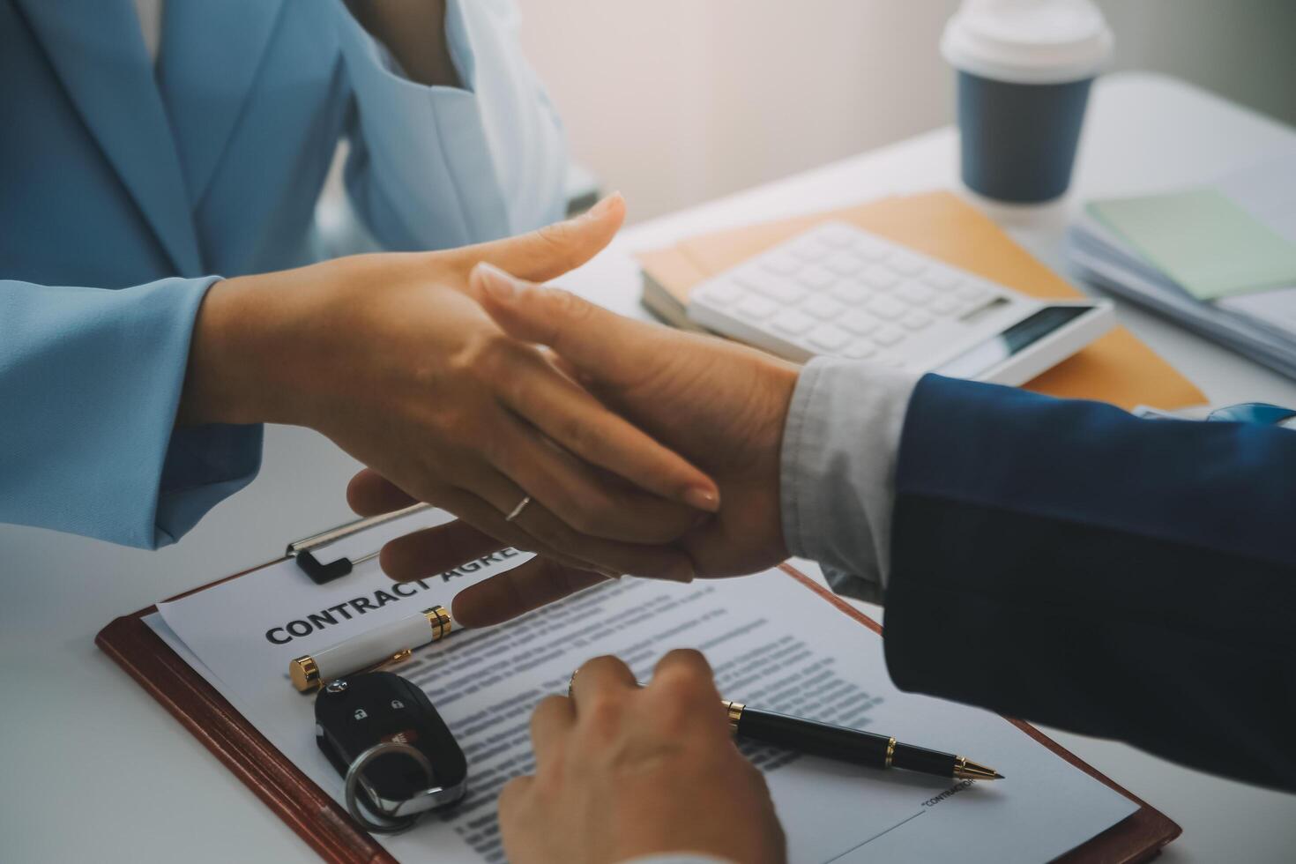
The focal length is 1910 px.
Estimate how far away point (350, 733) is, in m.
0.68
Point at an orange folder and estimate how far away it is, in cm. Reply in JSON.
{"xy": [954, 246], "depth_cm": 102.7}
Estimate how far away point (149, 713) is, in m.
0.71
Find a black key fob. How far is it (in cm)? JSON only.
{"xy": [389, 748], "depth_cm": 66.3}
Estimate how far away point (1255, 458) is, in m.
0.67
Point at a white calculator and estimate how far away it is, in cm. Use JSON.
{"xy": [890, 311], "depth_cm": 91.9}
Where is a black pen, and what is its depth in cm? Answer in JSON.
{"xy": [851, 745], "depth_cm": 68.7}
